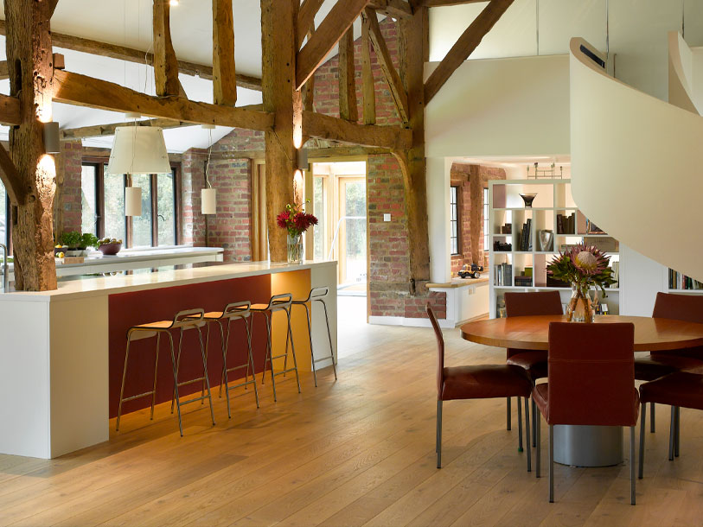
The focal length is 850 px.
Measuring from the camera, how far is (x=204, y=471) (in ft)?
15.4

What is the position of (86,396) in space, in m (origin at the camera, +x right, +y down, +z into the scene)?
(-1.60, 0.81, 5.27)

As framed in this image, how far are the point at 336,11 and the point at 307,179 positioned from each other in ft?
14.2

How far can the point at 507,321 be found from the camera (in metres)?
5.12

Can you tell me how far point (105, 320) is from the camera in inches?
213

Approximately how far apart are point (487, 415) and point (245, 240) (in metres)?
7.70

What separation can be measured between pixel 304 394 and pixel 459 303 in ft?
13.9

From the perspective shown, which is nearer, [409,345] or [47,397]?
[47,397]

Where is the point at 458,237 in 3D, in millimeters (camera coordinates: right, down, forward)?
(1495, -367, 11808)

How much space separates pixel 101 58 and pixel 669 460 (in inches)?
290

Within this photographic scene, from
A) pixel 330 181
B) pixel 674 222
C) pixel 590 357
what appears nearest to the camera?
pixel 590 357

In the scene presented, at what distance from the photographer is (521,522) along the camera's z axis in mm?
3769

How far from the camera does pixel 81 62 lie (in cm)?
942

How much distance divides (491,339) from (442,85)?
6.52 metres

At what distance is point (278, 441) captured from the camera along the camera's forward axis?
17.4 ft

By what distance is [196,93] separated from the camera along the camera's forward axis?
36.7 ft

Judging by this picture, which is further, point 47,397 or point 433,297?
point 433,297

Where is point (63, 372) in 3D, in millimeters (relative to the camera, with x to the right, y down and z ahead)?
(-1680, 640, 5091)

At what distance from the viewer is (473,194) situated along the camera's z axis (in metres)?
12.1

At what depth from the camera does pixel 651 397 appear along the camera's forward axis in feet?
14.4

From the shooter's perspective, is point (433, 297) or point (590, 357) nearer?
point (590, 357)

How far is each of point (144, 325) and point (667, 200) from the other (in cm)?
383

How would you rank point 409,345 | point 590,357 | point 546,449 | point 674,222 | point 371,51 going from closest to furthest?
point 590,357 < point 546,449 < point 674,222 < point 409,345 < point 371,51
